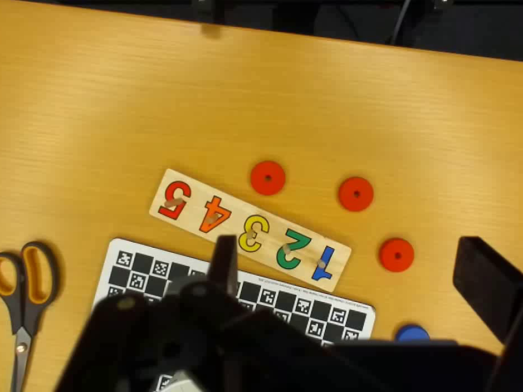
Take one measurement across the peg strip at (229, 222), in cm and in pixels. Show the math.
True size: about 21.8 cm
Edge pixels: (157, 190), (342, 272)
Apparent size = sqrt((342 - 157)^2 + (272 - 190)^2) = 202 px
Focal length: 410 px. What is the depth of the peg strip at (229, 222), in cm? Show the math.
Distance from the camera = focal length * true size / apparent size = 410 * 21.8 / 202 = 44.2 cm
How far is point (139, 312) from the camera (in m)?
0.10
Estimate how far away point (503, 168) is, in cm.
44.7
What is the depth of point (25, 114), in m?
0.44
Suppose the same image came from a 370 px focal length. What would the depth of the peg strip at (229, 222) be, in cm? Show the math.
Distance from the camera = focal length * true size / apparent size = 370 * 21.8 / 202 = 39.9 cm
